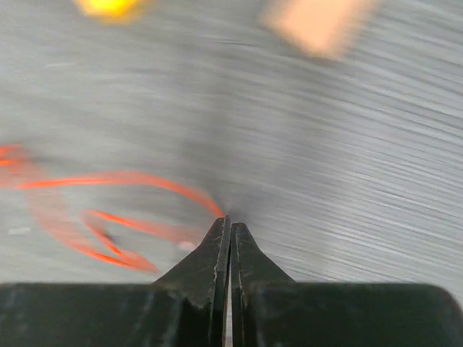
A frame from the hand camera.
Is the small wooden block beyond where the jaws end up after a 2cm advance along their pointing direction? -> yes
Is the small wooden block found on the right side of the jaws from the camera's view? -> yes
